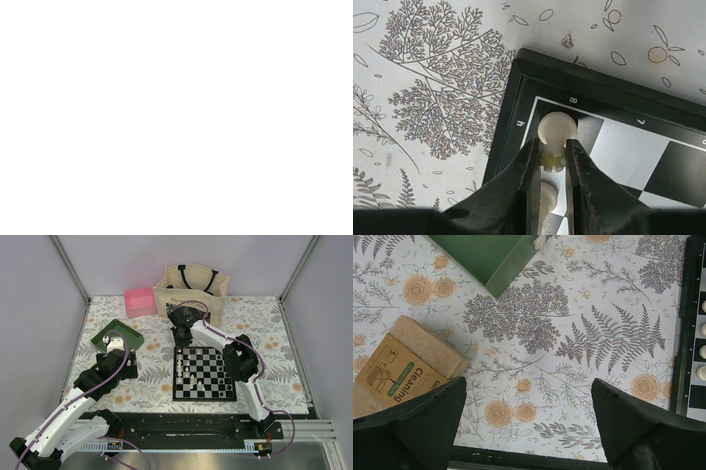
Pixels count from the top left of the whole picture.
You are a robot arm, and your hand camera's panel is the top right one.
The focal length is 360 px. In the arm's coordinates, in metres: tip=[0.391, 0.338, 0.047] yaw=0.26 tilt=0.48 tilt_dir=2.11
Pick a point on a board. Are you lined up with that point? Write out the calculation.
Board: at (670, 124)
Going straight down, the gripper lands at: (552, 142)
Error right in the picture ≈ 0.051 m
Error up in the picture ≈ 0.004 m
Picture right, in the arm's axes = (cos(yaw), sin(yaw)) = (cos(0.26), sin(0.26)) = (0.966, 0.257)
Picture up, in the arm's axes = (-sin(yaw), cos(yaw)) = (-0.257, 0.966)
Move = error right · picture right + error up · picture up = 0.051 · (0.966, 0.257) + 0.004 · (-0.257, 0.966) = (0.048, 0.017) m
Target = tip + move = (0.391, 0.338) + (0.048, 0.017) = (0.439, 0.355) m
Distance to move = √(0.048² + 0.017²) = 0.051 m
Lined up (within 0.02 m)? 0.051 ≥ 0.02, so no
